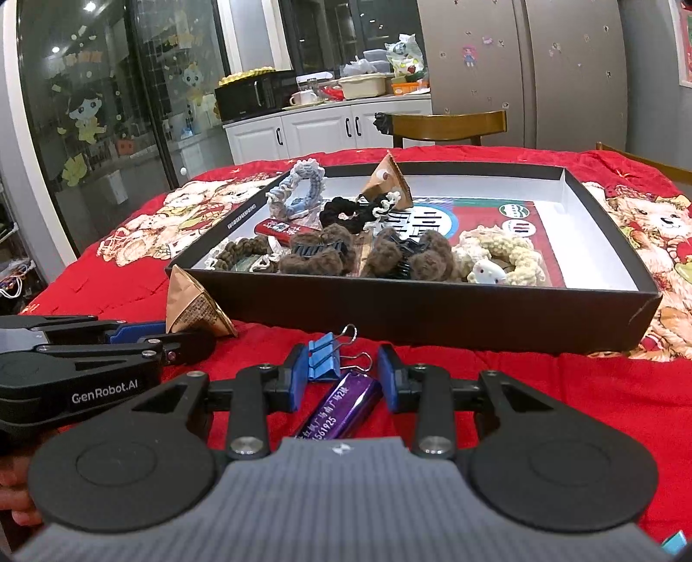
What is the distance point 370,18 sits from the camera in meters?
1.643

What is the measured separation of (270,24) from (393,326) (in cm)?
249.5

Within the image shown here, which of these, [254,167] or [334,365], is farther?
[254,167]

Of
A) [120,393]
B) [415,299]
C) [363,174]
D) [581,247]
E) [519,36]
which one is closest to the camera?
[120,393]

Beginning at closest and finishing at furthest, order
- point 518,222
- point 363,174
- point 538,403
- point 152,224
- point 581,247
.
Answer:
point 538,403
point 581,247
point 518,222
point 363,174
point 152,224

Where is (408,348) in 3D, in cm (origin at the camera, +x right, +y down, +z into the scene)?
(3.6, 4.0, 17.0)

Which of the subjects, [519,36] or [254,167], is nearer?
[254,167]

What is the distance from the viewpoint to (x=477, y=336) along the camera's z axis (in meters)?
0.155

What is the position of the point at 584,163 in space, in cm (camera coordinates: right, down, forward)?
(38.9, -17.8, 38.7)

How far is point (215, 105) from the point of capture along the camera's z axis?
197.7cm

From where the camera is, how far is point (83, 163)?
115.6 cm

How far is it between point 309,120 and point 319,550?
1970 mm

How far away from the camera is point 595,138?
0.969 m

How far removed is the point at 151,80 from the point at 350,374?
210.1 centimetres

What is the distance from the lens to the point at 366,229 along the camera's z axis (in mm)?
252

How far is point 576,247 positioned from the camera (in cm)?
20.6

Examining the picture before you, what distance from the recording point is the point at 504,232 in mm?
210

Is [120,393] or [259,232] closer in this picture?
[120,393]

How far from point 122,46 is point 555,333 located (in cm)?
216.6

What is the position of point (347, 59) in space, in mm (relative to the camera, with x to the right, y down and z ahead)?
(35, -1489, 1874)

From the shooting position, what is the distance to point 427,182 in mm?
324

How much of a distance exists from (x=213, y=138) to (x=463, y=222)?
2249 millimetres

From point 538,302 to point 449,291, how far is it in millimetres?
44
